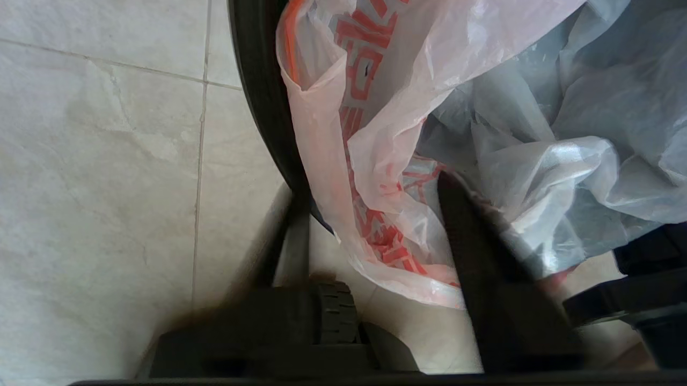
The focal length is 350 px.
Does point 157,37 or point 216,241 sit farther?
point 216,241

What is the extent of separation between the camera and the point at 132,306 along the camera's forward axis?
56.0cm

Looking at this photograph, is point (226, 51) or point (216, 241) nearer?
point (226, 51)

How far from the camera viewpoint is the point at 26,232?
0.446 meters

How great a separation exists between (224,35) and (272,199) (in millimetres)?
211

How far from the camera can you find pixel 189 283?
0.549 metres

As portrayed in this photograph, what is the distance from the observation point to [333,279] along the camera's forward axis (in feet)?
1.939

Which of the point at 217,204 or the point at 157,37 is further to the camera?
the point at 217,204

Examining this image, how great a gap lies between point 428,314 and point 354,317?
287 millimetres

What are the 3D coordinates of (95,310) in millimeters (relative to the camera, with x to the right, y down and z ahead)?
(-392, 178, 551)

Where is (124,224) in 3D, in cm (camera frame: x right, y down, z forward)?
(-29.1, 3.5, 46.3)

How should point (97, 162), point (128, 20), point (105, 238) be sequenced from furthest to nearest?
1. point (105, 238)
2. point (97, 162)
3. point (128, 20)

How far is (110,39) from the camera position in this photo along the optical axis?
0.333 metres

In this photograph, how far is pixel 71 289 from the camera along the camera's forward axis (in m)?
0.515

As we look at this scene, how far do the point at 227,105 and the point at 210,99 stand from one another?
0.061 ft

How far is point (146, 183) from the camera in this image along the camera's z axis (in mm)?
432

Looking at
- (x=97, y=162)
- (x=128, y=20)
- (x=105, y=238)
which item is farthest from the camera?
(x=105, y=238)

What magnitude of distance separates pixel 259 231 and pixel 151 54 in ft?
0.861

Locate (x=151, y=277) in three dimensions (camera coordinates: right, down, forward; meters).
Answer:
(-0.290, 0.121, 0.528)

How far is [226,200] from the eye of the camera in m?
0.466

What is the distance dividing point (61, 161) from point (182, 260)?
0.653ft

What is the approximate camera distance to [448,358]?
2.773ft

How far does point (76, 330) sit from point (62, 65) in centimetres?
44.9
